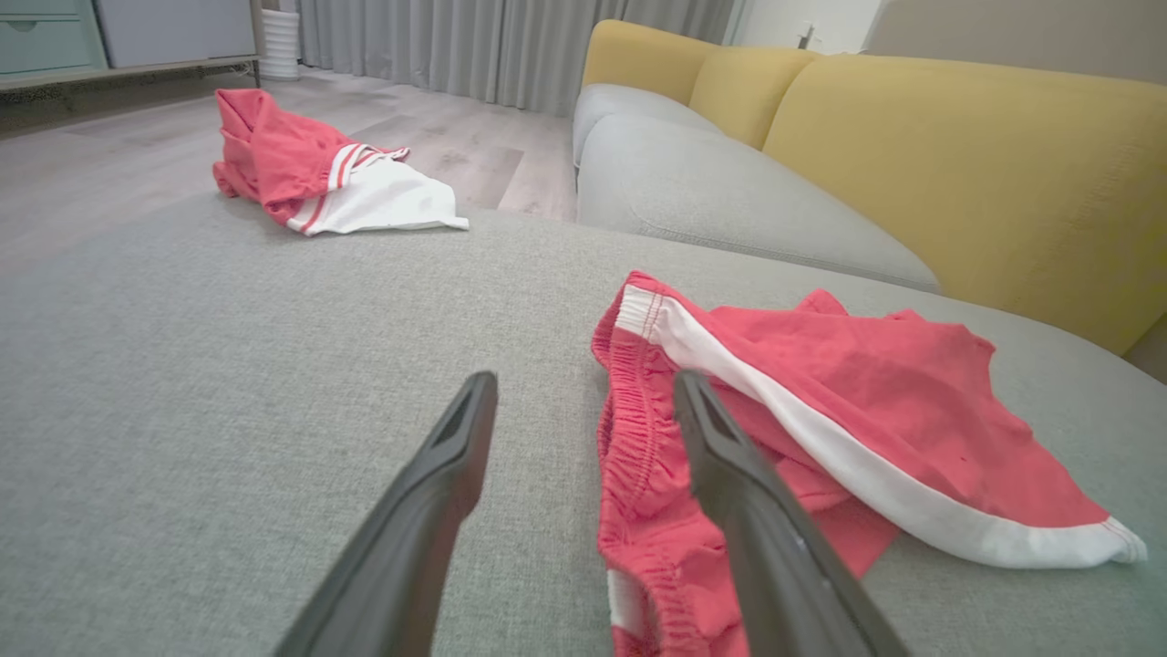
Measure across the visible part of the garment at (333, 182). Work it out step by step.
Actual size ≈ 17.1 cm
Edge pixels: (224, 139), (441, 225)
Apparent size = √((441 − 224)² + (225 − 139)²) = 233 px
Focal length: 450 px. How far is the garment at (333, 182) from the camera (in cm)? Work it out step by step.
Depth = focal length × actual size ÷ apparent size = 450 × 17.1 ÷ 233 = 33.0 cm
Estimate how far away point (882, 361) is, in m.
0.223
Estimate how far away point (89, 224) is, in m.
0.952
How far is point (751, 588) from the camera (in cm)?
6.8
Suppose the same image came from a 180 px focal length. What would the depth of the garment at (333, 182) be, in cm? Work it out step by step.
Depth = focal length × actual size ÷ apparent size = 180 × 17.1 ÷ 233 = 13.2 cm
